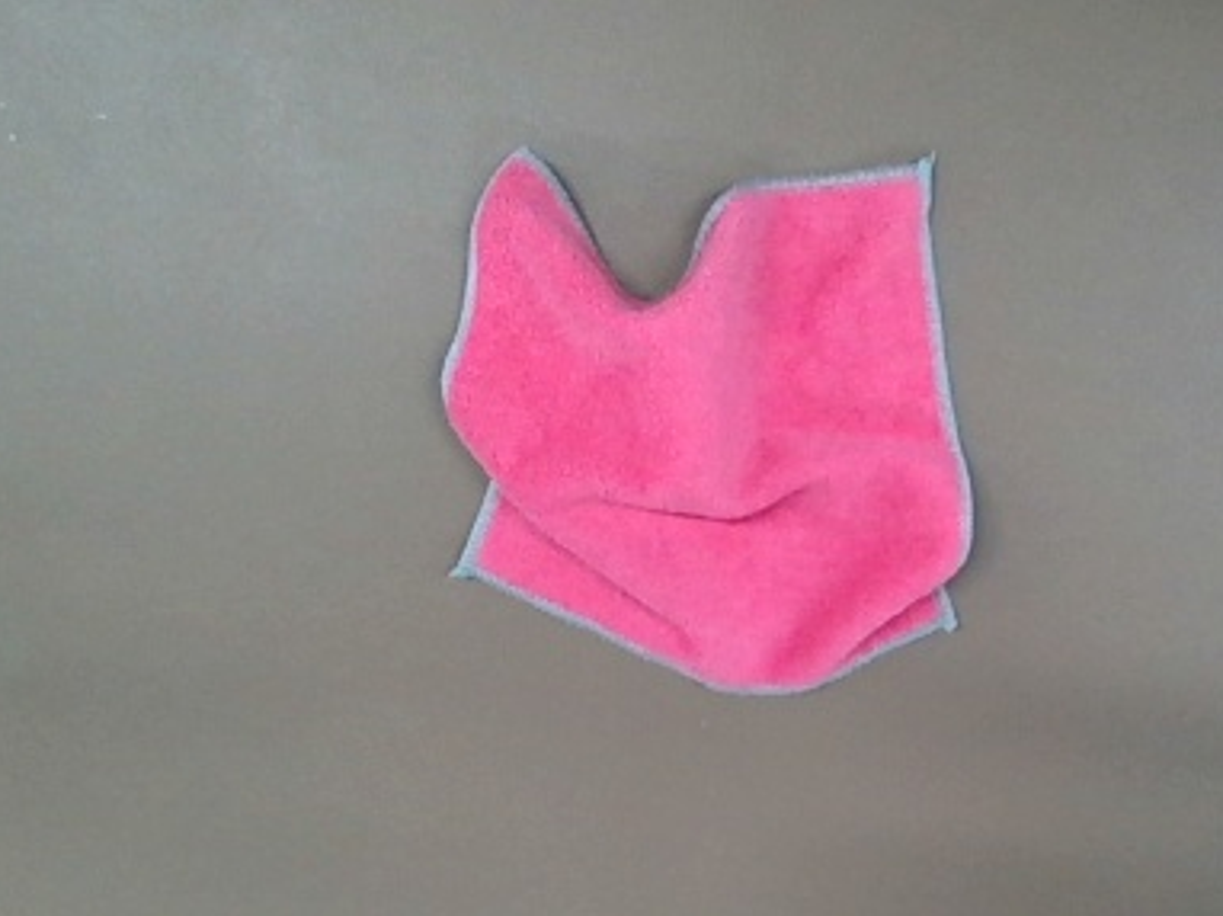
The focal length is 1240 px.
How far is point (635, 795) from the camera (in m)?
0.565
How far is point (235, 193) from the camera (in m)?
0.513
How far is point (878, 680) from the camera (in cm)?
55.5
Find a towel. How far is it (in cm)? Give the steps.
Pixel: (728, 466)
Opposite edges: (449, 418), (954, 426)
Span in the image = sqrt((954 - 449)^2 + (426 - 418)^2) = 505 px
True span ≈ 21.5 cm
Depth = focal length * true span / span in the image = 1240 * 21.5 / 505 = 52.8 cm
